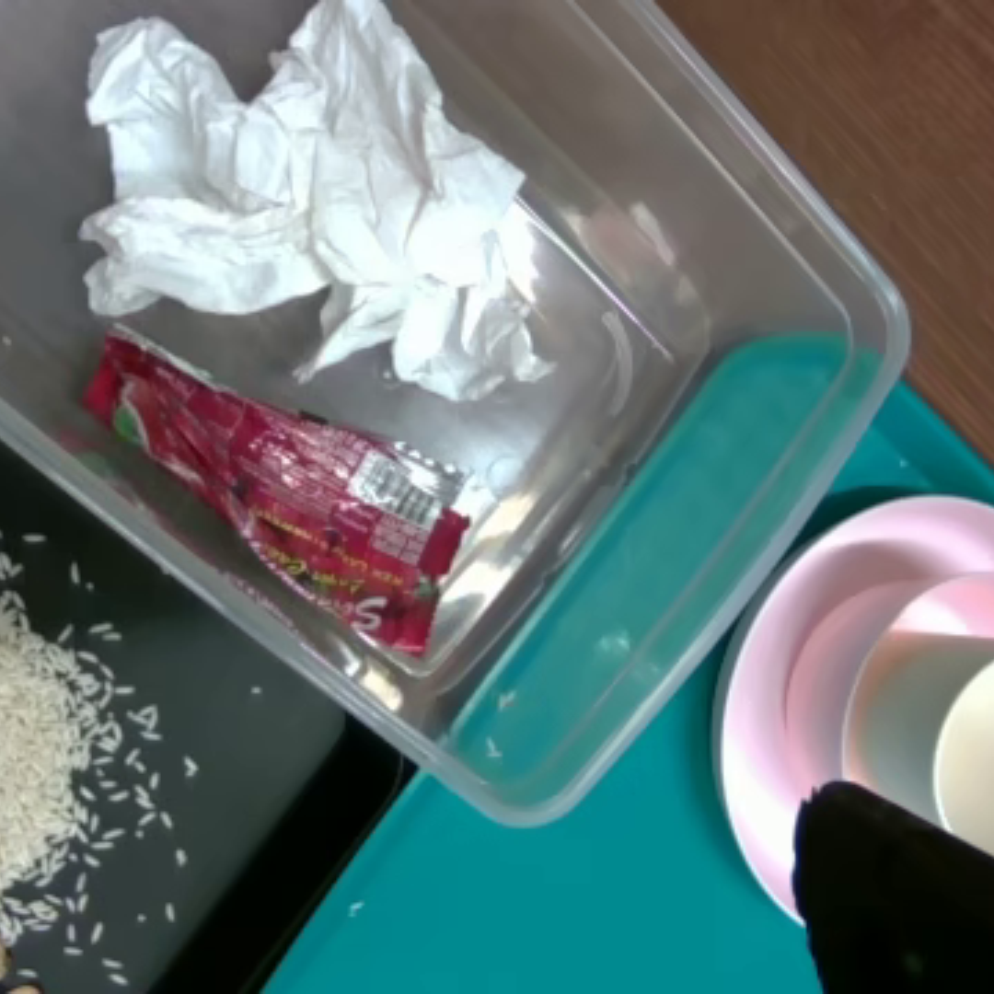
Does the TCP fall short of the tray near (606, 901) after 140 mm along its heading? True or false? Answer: True
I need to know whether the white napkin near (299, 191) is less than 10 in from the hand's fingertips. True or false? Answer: True
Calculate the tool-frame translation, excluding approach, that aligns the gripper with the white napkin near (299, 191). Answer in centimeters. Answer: Left 2.2 cm, up 3.8 cm
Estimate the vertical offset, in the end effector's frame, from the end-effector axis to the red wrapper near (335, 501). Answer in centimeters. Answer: Down 6.2 cm
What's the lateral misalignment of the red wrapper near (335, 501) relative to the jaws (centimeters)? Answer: Left 1.3 cm
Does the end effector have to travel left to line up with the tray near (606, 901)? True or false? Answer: False
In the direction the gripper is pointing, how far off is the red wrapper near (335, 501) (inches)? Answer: 8.0 in
